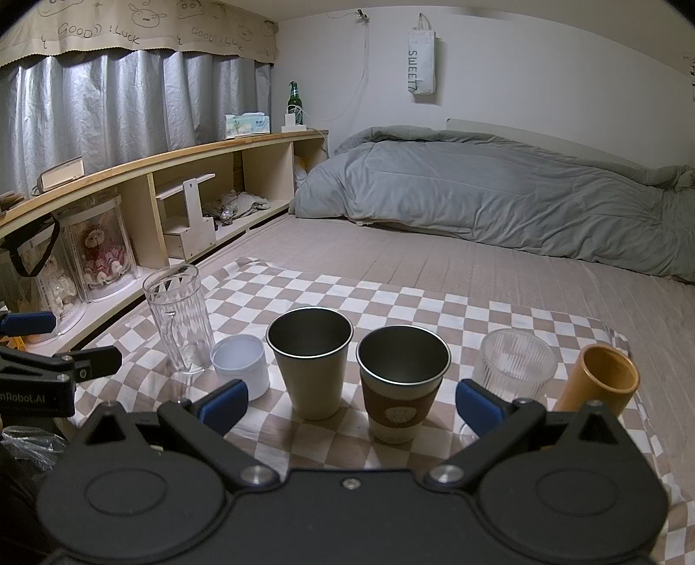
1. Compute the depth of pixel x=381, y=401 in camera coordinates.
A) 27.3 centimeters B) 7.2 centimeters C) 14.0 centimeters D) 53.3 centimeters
A
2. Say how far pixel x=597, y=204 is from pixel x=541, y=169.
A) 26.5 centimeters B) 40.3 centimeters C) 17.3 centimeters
A
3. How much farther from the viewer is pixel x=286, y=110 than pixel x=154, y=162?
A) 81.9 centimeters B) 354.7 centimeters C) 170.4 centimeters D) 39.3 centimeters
A
